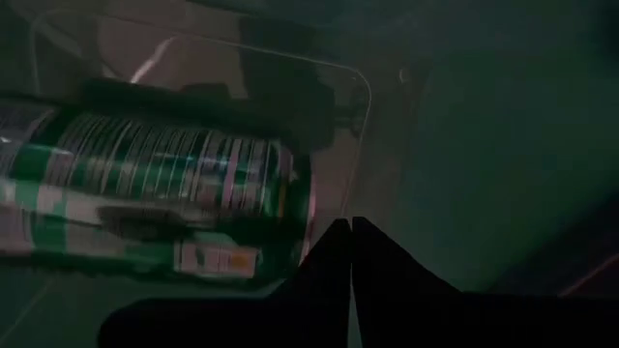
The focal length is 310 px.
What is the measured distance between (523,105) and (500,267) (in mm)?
100

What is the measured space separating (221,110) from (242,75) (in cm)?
1.9

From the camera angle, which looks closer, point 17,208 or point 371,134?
point 17,208

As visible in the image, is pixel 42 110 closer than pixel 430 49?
Yes

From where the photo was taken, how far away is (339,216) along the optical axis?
173 mm

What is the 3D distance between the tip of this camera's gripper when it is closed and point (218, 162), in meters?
0.052

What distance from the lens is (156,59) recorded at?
5.44 inches

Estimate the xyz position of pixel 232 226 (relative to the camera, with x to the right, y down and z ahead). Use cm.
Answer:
(-3.0, 2.0, 12.3)

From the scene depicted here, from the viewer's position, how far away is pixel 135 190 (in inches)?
4.50

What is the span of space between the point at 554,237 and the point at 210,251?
200 millimetres

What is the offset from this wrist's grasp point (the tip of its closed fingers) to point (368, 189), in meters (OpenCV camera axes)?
(0.021, -0.010, 0.060)

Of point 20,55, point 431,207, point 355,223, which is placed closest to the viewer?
point 355,223

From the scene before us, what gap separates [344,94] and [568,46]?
110 millimetres

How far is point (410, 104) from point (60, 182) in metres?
0.149

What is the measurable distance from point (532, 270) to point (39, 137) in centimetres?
26.4

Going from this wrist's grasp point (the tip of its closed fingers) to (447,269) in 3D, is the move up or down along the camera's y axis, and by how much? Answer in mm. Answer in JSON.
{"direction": "down", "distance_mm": 39}

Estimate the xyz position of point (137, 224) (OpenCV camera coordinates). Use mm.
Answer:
(-64, 19, 118)

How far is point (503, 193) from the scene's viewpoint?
0.580 feet

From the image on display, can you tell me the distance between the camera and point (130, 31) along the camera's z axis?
134 mm

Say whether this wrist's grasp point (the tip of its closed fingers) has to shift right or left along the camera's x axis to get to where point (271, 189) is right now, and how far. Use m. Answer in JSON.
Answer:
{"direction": "left", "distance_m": 0.025}

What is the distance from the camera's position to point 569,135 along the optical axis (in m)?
0.168

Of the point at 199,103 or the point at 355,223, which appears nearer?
the point at 355,223

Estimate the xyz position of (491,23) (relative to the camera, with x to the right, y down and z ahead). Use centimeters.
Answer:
(8.4, -6.9, 14.4)

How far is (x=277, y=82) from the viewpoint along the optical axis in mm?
146

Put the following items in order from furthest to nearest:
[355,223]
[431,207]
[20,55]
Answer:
[431,207], [20,55], [355,223]

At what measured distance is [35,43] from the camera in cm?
13.2

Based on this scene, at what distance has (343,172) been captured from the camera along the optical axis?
16.4 centimetres
